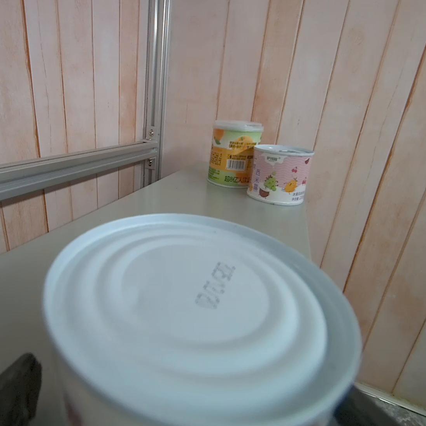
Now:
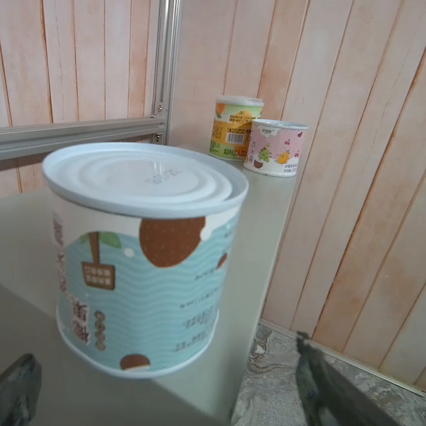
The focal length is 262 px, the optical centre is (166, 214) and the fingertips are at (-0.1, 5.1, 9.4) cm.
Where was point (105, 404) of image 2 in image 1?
out of view
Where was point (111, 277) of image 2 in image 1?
out of view
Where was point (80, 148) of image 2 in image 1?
[90, 231]
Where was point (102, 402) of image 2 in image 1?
out of view
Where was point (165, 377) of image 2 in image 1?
out of view
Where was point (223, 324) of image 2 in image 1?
out of view
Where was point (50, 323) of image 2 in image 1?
out of view
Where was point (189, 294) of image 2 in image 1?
out of view
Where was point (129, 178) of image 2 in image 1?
[170, 292]
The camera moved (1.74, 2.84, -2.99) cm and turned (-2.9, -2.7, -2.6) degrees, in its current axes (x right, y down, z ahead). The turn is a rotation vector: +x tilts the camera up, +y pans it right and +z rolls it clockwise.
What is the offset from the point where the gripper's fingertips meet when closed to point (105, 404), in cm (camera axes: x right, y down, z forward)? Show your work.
Same point in image 1: out of view, so can't triangulate
Depth ≈ 11.4 cm
Right of the camera ≈ -2.6 cm
Down from the camera ≈ 7.7 cm
Offset = (right, down, depth) - fingertips = (-2.6, 7.7, 11.4) - (-0.1, 5.1, 9.4) = (-2.5, 2.6, 2.0) cm
Between the fingers? no
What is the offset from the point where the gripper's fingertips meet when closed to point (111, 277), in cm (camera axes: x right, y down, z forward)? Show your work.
Same point in image 1: out of view, so can't triangulate
Depth ≈ 7.6 cm
Right of the camera = (x - centre x) * depth / focal length = (111 - 166) * 7.6 / 262 = -1.6 cm
Down from the camera = (y - centre y) * depth / focal length = (277 - 214) * 7.6 / 262 = 1.8 cm
Offset = (right, down, depth) - fingertips = (-1.6, 1.8, 7.6) - (-0.1, 5.1, 9.4) = (-1.5, -3.3, -1.8) cm
Between the fingers? no
